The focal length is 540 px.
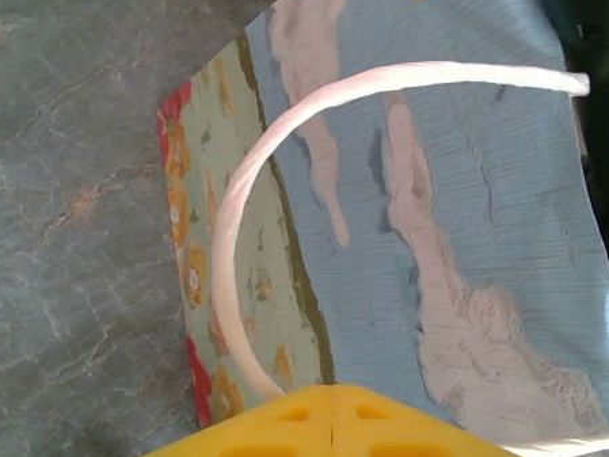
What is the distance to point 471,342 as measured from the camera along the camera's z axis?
0.510 feet

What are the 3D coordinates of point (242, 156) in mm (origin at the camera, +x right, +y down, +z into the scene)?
(-29, -34, 254)

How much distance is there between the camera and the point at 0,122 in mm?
288

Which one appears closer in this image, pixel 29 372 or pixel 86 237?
pixel 29 372

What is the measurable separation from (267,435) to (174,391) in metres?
0.270

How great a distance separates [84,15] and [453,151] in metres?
0.265

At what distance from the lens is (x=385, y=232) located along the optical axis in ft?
0.576

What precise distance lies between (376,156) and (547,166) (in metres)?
0.058

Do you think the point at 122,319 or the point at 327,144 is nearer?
the point at 327,144

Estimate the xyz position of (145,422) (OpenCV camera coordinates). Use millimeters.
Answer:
(-91, 112, 313)

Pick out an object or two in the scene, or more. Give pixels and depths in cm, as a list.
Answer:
- paper bag (440,240): 15.9 cm

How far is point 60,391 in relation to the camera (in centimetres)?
29.0

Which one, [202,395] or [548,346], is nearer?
[548,346]

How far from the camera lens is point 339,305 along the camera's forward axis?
0.204 metres

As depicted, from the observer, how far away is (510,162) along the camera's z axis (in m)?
0.136

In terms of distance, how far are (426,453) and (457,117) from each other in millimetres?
100

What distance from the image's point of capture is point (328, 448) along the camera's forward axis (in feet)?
0.229

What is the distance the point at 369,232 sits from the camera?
0.182 m
